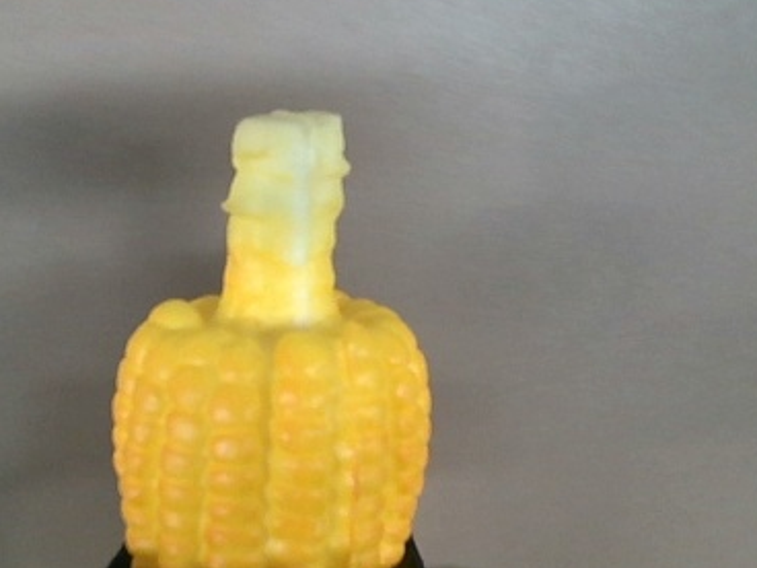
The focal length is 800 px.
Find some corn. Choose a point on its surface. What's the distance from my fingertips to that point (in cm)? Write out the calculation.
Where the fingertips would meet: pixel (277, 525), depth ≈ 16.4 cm
Corn: pixel (272, 398), depth ≈ 11.1 cm
Forward = object depth − fingertip depth = 11.1 − 16.4 = -5.3 cm
Right of the fingertips ≈ 0.3 cm
Down from the fingertips ≈ -3.7 cm
Straight-line distance = √(forward² + right² + down²) = √((-5.3)² + 0.3² + (-3.7)²) = 6.5 cm
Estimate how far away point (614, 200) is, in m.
0.208
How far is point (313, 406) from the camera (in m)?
0.110
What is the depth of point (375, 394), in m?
0.115
